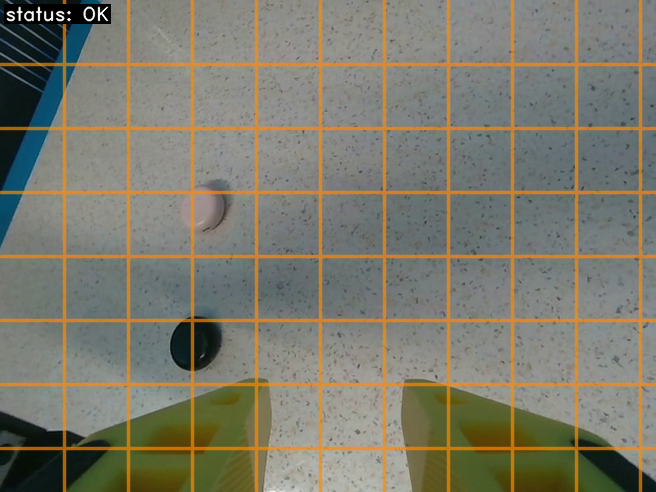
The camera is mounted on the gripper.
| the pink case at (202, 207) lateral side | Left. |
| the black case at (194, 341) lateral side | Left. |
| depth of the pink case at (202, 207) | 39.7 cm. |
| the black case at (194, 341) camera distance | 36.0 cm. |
